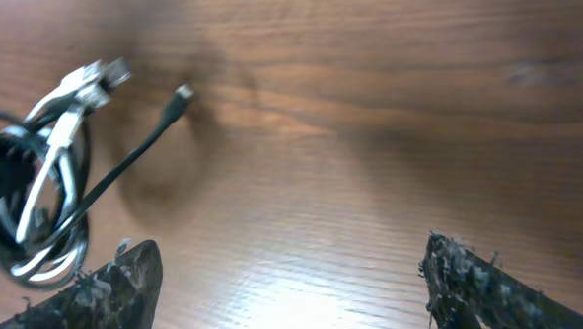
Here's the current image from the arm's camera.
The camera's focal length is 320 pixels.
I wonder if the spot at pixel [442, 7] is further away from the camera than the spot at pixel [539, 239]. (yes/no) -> yes
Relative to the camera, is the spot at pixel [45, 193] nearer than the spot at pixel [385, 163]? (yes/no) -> no
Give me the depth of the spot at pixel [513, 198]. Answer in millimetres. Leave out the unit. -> 180
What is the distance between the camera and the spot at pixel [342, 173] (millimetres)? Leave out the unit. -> 211
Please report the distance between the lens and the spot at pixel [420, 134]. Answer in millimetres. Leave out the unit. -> 200
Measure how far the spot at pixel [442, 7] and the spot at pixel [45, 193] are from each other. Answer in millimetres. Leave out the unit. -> 362
